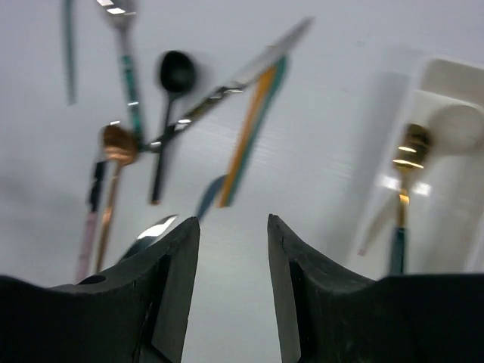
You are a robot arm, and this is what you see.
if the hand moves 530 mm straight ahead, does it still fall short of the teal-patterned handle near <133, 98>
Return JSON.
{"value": false}
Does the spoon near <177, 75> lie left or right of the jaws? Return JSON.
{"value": "left"}
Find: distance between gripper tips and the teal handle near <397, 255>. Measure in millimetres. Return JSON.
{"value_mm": 233}
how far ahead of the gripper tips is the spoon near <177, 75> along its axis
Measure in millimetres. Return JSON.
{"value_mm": 221}
